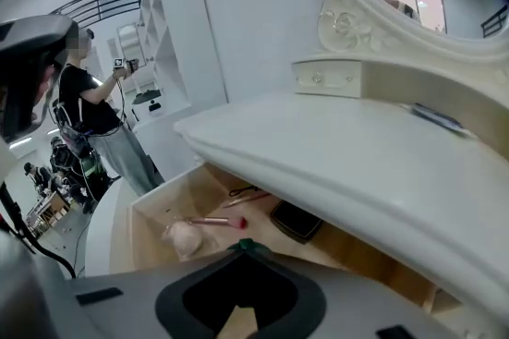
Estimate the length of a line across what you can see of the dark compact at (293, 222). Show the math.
True size ≈ 6.5 cm
Edges: (271, 211), (315, 233)
Apparent size = √((315 - 271)² + (233 - 211)²) = 49 px
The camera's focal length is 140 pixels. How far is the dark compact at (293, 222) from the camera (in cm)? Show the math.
Distance from the camera = focal length · true size / apparent size = 140 · 6.5 / 49 = 18.6 cm
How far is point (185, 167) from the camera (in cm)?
89.7
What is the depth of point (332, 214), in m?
0.06
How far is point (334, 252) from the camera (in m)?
0.14
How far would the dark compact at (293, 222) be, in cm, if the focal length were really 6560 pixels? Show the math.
Distance from the camera = focal length · true size / apparent size = 6560 · 6.5 / 49 = 870.2 cm
